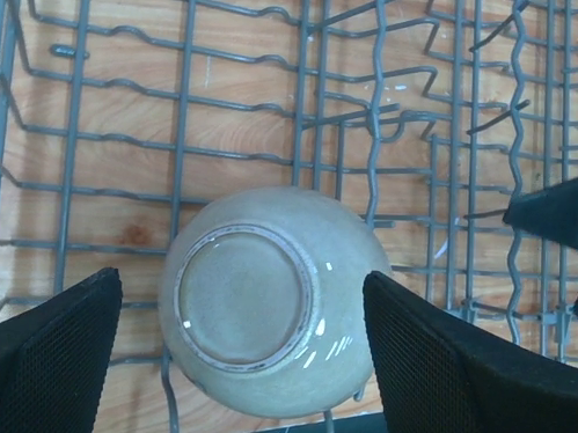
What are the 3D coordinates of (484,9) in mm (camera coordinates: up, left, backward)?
(149, -140, -373)

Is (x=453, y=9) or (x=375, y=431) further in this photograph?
(x=453, y=9)

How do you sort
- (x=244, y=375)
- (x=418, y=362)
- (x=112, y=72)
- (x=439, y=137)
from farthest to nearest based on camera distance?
(x=439, y=137) > (x=112, y=72) > (x=244, y=375) > (x=418, y=362)

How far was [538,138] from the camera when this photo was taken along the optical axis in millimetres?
388

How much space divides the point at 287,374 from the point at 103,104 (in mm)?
170

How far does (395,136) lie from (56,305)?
0.268 m

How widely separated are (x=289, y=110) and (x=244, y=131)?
0.106 feet

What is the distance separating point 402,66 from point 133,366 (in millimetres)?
253

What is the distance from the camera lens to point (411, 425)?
109 mm

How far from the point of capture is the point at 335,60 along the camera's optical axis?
320mm

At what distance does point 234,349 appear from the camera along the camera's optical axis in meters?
0.195

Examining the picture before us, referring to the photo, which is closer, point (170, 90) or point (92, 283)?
point (92, 283)

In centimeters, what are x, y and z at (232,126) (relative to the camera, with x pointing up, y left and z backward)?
(5.2, 3.4, -29.0)

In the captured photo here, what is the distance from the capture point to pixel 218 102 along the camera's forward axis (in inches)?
11.11

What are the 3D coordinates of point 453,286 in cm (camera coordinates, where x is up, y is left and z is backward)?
(-4.7, -11.0, -34.8)

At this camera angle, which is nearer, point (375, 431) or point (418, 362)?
point (418, 362)

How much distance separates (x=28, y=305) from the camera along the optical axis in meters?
0.242

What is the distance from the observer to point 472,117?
0.358 meters

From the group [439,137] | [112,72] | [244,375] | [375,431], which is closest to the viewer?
[244,375]

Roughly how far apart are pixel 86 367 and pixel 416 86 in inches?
11.58

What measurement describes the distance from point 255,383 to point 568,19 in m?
0.369

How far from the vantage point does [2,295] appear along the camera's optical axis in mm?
237

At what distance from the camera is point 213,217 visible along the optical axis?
21.3cm
